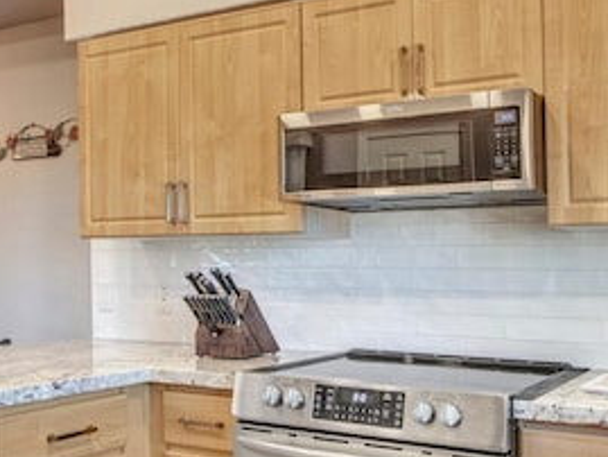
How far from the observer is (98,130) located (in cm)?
300

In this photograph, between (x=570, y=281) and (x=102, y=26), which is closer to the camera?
(x=570, y=281)

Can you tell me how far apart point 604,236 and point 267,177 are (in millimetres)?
1082

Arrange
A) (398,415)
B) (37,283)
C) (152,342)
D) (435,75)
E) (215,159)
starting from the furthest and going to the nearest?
(37,283), (152,342), (215,159), (435,75), (398,415)

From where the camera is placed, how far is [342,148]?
2317 mm

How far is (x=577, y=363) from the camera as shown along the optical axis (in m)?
2.30

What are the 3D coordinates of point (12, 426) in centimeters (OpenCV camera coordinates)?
(-75, 52, 205)

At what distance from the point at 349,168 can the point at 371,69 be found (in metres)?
0.33

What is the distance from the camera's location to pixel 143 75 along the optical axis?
2.90 m

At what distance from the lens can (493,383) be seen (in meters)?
1.98

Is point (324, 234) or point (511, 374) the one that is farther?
point (324, 234)

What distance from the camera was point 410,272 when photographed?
2.63m

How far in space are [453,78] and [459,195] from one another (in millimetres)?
345

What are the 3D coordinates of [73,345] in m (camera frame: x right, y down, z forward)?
(-0.91, 0.47, 3.14)

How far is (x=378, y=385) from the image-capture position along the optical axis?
1.96 meters

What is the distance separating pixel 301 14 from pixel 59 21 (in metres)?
1.69

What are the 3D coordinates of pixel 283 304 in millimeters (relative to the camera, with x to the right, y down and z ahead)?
(-70, 287, 2905)

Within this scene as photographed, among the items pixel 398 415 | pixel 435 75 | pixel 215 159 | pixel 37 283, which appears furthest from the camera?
pixel 37 283

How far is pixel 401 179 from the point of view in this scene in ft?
7.23

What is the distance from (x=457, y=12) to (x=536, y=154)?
0.50 meters

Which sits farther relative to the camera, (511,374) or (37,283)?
(37,283)

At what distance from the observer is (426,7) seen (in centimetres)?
230

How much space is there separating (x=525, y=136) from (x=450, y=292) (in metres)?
0.71
